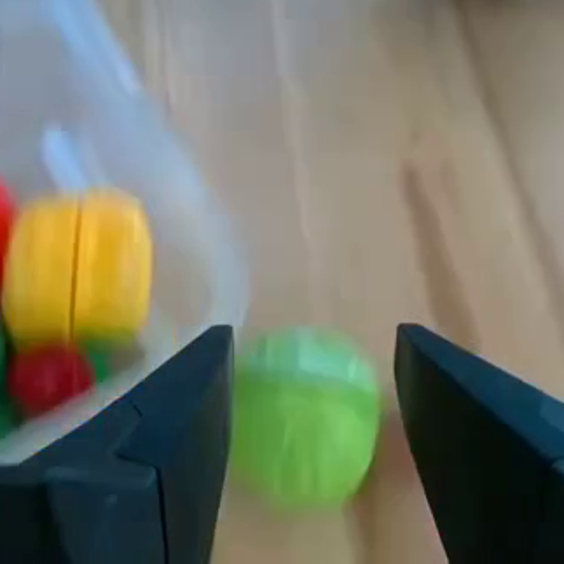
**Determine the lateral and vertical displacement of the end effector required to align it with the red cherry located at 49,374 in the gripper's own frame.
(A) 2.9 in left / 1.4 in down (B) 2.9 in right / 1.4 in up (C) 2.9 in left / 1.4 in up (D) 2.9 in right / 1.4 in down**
A

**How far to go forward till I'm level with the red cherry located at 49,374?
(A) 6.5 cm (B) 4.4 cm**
B

